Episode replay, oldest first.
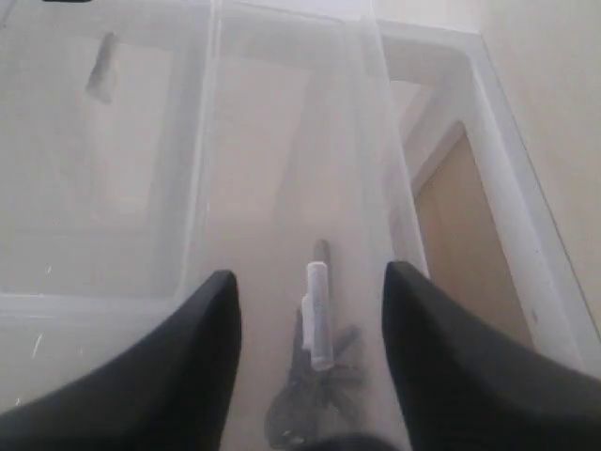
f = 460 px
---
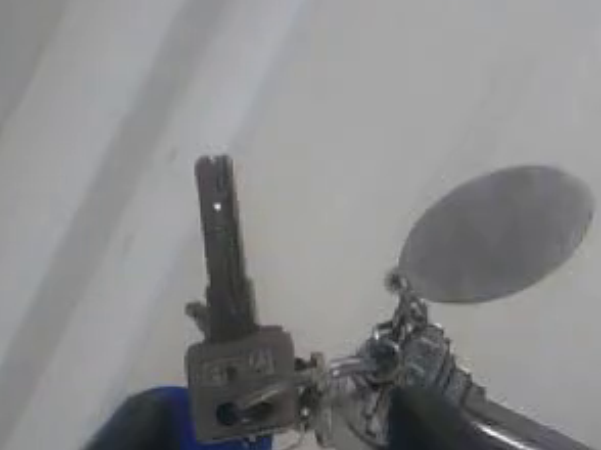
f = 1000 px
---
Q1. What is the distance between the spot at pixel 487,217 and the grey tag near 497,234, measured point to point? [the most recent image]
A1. roughly 0.6 cm

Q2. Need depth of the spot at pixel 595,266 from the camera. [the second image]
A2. I'd estimate 27.3 cm.

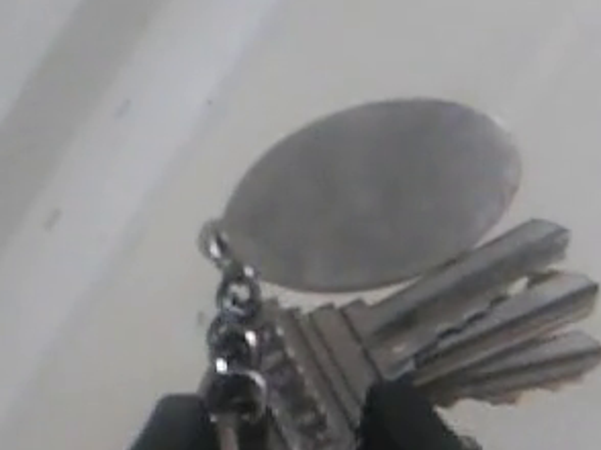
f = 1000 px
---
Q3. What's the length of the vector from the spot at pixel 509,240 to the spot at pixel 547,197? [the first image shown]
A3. It comes to 2.8 cm.

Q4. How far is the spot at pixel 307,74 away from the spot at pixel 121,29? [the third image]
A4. About 4.8 cm.

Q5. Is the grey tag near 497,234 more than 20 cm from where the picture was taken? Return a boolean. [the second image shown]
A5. true

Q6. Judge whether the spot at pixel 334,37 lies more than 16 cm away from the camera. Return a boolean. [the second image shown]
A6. true

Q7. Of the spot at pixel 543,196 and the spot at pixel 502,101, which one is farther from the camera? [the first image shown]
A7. I think the spot at pixel 502,101.

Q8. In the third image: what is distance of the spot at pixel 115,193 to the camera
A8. The spot at pixel 115,193 sits about 23.4 cm away.

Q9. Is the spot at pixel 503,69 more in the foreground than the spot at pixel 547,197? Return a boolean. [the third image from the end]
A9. false

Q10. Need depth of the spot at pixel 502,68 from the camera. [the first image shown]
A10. It's about 23.2 cm away.

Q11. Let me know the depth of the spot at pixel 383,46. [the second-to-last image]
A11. About 30.4 cm.

